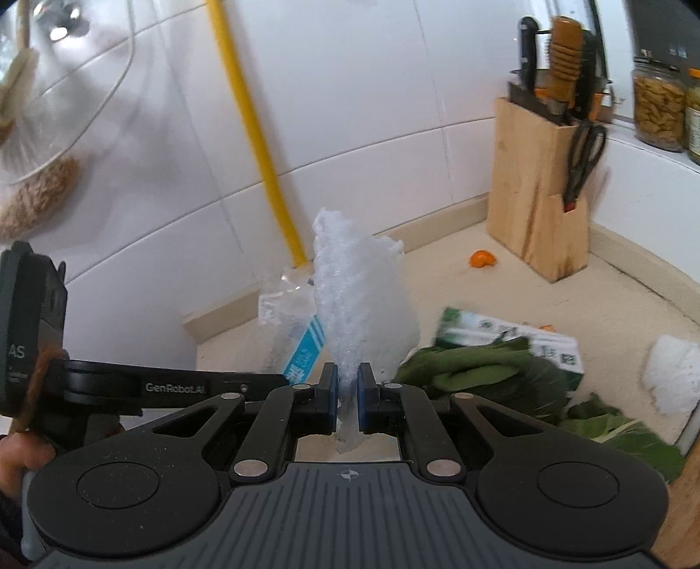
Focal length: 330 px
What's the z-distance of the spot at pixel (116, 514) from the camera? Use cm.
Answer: 3.5 cm.
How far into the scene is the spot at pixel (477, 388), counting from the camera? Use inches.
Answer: 6.6 in.
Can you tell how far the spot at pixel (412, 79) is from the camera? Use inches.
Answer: 14.3 in.
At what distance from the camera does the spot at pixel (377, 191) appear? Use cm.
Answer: 43.3 cm.
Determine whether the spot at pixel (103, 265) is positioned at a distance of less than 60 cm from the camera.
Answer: Yes.
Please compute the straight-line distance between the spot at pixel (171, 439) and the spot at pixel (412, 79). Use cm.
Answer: 46.0 cm.
